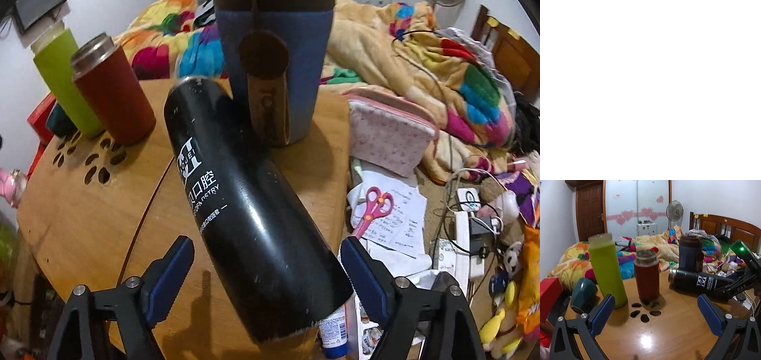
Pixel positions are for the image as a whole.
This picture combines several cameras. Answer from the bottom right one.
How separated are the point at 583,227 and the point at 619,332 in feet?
9.294

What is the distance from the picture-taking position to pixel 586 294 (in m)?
0.212

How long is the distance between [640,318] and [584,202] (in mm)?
2946

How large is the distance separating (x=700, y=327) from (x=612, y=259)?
9.37 inches

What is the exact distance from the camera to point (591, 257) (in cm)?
17.3

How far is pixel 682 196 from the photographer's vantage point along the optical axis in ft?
5.054

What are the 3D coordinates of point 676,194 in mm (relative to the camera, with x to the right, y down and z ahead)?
(553, -1672, 1677)

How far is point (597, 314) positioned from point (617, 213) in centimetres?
219.0

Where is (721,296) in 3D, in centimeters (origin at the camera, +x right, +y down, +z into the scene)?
(20.7, 8.1, 22.7)

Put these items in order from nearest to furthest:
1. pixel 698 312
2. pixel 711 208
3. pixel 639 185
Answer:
pixel 698 312 → pixel 711 208 → pixel 639 185

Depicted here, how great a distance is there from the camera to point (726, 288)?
17.2 centimetres

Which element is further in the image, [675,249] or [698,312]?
[675,249]

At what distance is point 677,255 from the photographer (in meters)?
0.684

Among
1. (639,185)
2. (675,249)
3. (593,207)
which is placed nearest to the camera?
(675,249)

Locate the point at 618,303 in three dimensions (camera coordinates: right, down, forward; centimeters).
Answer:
(-8.3, 8.5, 23.1)

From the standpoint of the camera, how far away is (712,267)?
677 mm

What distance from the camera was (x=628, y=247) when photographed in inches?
30.79

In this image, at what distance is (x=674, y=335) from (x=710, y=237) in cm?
90.0

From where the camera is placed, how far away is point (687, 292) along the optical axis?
0.906 feet

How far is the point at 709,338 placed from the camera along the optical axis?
0.141m

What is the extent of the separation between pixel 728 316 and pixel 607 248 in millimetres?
205

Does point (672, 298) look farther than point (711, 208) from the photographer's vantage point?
No
